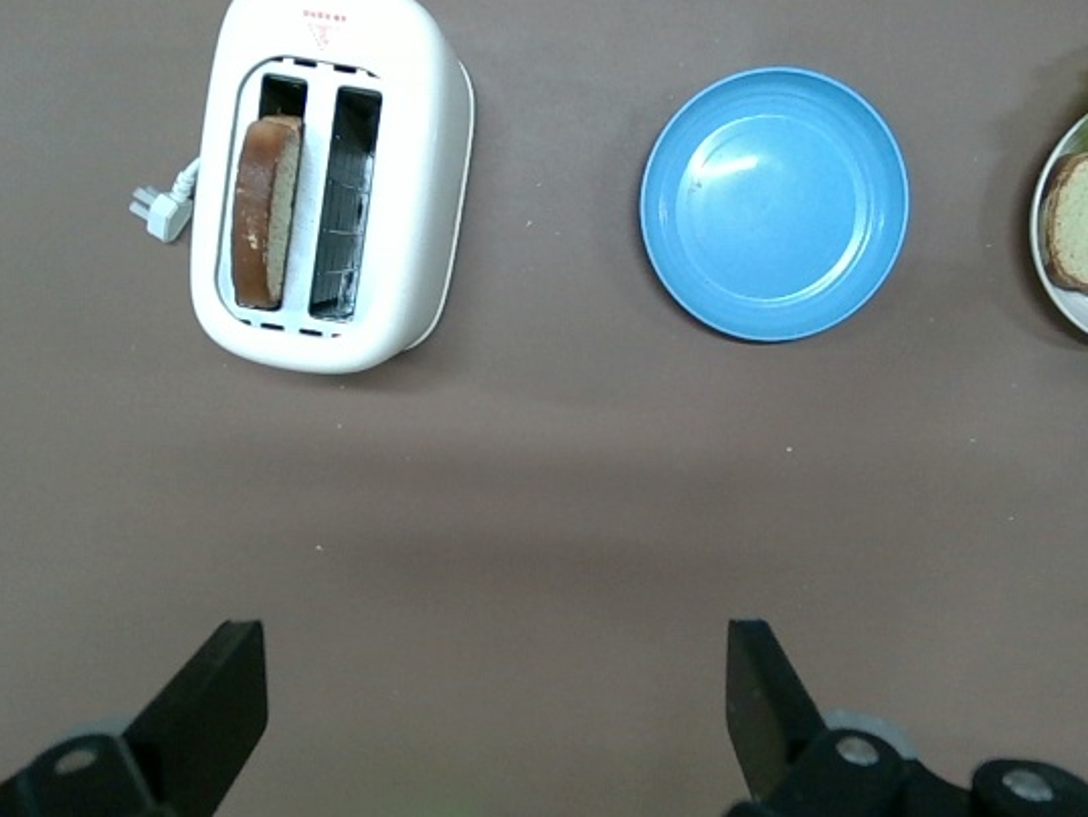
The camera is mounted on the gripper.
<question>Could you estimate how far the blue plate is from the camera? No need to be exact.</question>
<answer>Estimated at 59 cm.</answer>
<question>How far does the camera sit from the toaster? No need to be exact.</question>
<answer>Roughly 43 cm from the viewpoint.</answer>
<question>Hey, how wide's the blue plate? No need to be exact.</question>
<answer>Around 20 cm, I'd say.</answer>
